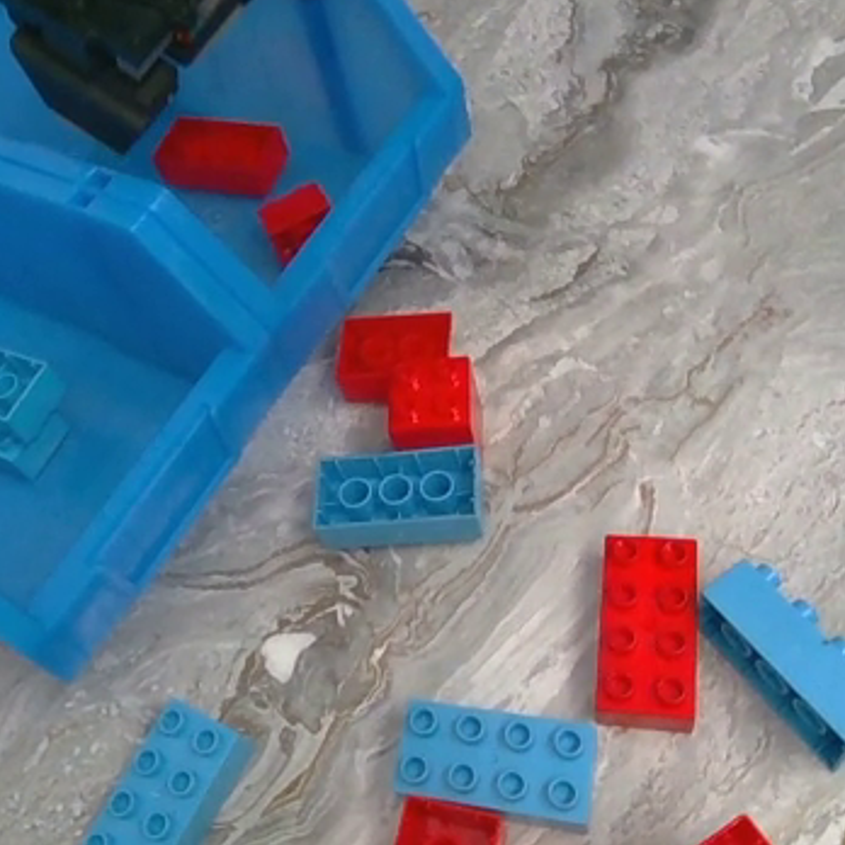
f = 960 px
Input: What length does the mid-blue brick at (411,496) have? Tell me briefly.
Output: 64 millimeters, roughly.
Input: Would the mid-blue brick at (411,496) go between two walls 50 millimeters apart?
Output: Yes.
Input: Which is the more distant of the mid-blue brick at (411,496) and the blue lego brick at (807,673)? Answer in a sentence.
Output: My answer is the mid-blue brick.
